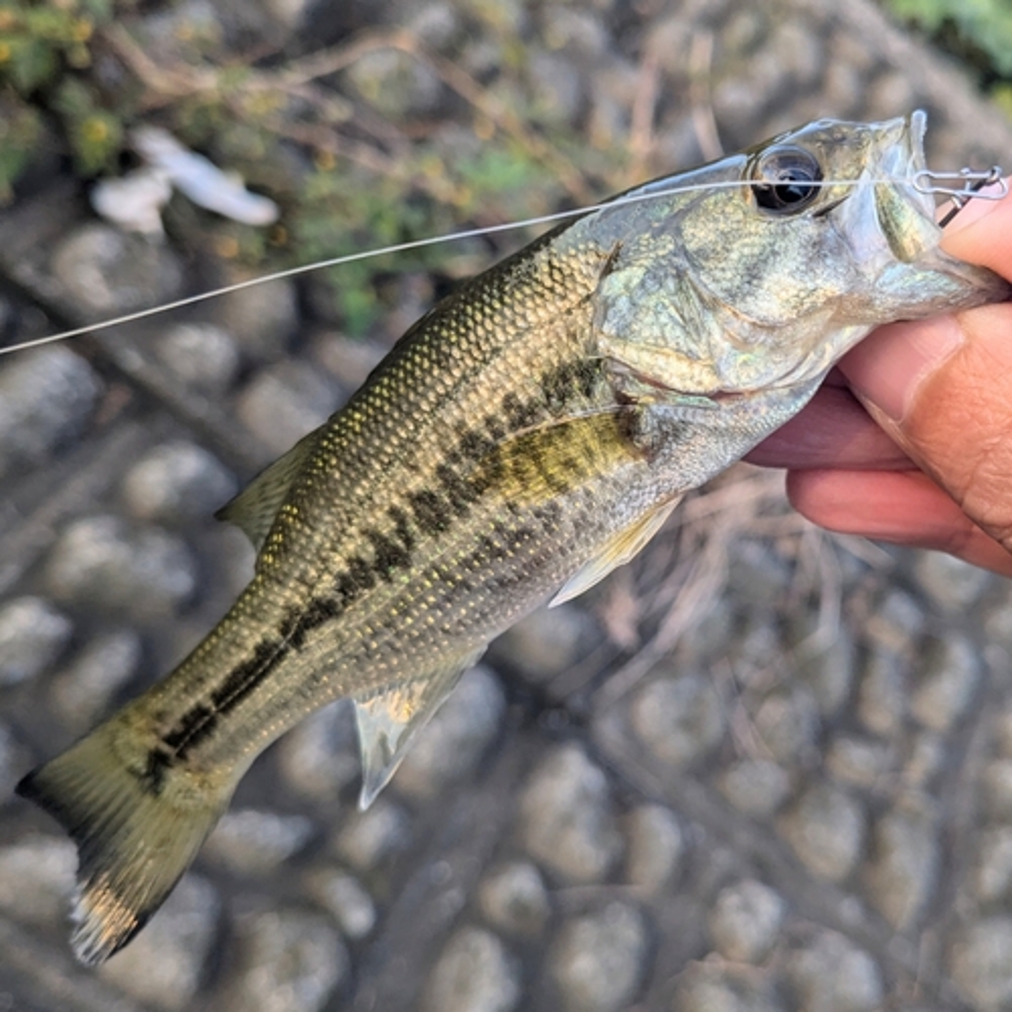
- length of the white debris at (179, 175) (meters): 0.085
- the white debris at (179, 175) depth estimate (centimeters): 63.5
